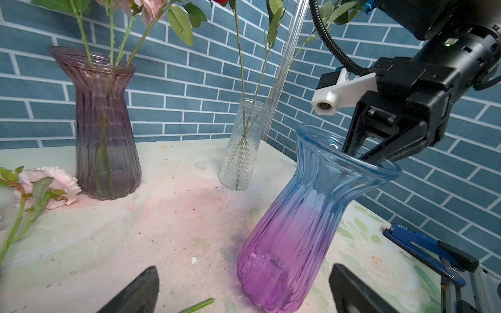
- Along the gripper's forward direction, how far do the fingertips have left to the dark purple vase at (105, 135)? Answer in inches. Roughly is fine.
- Approx. 9 inches
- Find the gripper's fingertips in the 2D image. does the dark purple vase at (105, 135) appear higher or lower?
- Higher
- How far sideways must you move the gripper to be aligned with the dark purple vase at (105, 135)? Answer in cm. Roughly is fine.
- Left: 23 centimeters
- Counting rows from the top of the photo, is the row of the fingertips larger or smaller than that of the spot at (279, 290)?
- Smaller
